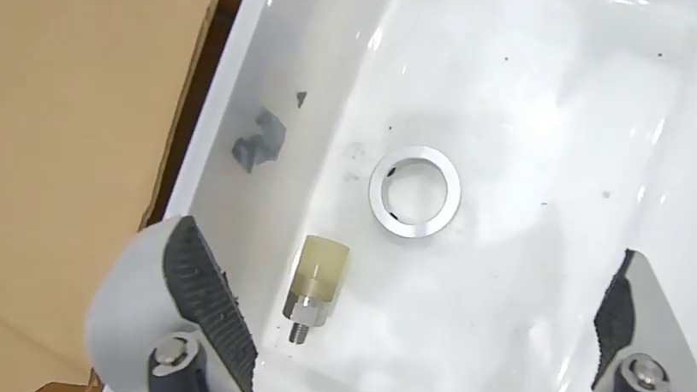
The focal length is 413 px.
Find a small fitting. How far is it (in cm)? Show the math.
Location: (317, 278)
Endpoints: (297, 343), (328, 240)
Apparent span = sqrt((328 - 297)^2 + (343 - 240)^2) = 108 px
True span ≈ 5.9 cm
Distance = focal length * true span / apparent span = 413 * 5.9 / 108 = 22.6 cm
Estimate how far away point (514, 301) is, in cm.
22.1
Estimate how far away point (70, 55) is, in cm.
20.7
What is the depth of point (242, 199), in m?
0.18
